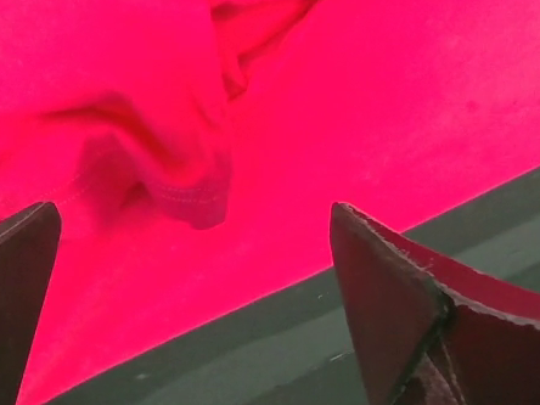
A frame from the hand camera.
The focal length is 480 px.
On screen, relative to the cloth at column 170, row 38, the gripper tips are lower.
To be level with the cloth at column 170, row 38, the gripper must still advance 6.7 centimeters.
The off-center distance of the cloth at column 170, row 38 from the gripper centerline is 0.9 centimeters to the left.
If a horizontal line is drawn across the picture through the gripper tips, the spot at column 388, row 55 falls above it.
